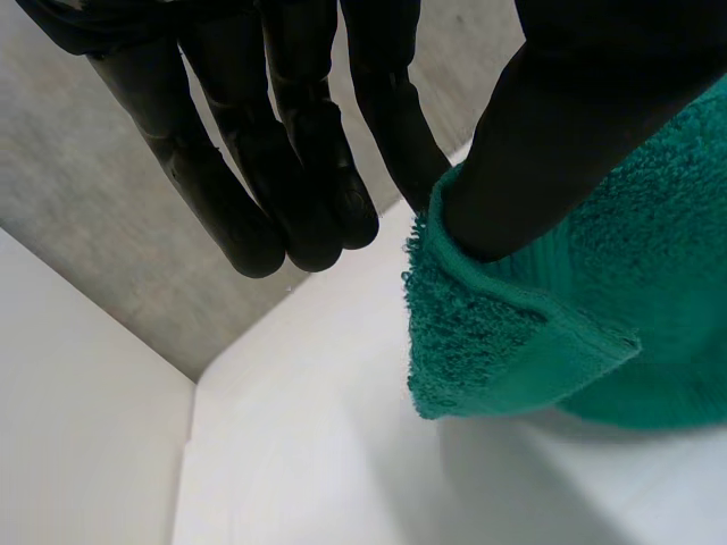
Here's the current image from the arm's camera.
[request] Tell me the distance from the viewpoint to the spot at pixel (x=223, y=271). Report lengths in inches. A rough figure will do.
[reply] 26 in.
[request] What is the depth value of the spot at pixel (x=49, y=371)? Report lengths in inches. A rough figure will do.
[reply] 18 in.
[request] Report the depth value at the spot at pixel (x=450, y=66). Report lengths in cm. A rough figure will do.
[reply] 67 cm.
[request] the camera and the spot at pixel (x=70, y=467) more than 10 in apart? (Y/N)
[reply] Y.
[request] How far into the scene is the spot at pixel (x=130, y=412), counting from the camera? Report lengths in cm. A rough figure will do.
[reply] 52 cm.
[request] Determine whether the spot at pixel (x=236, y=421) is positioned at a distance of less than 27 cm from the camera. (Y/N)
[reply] N.
